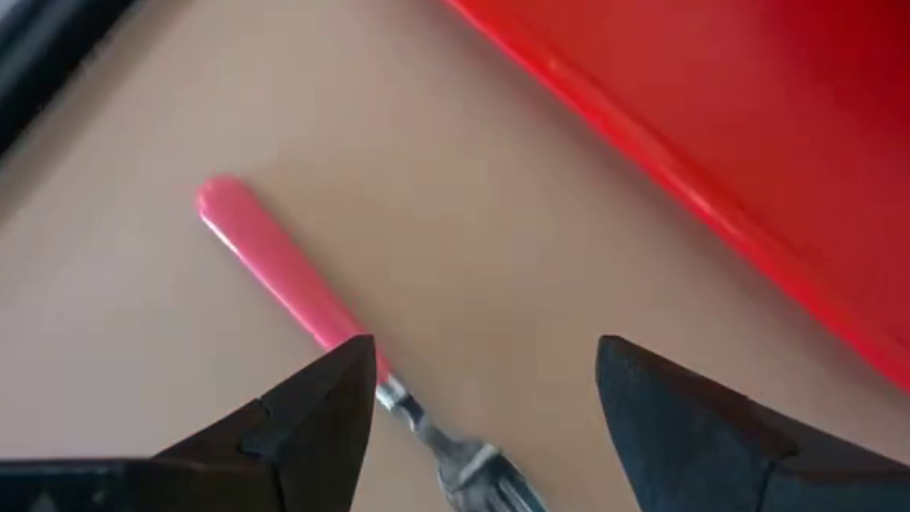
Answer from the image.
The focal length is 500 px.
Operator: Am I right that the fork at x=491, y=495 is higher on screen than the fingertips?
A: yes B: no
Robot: B: no
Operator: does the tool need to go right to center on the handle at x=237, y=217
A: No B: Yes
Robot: A: No
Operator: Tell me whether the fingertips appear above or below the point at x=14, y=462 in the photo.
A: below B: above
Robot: B: above
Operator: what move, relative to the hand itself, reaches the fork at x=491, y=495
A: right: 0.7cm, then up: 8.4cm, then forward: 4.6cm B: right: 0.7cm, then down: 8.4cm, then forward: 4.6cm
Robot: B: right: 0.7cm, then down: 8.4cm, then forward: 4.6cm
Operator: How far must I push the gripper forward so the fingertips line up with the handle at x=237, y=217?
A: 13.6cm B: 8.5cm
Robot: B: 8.5cm
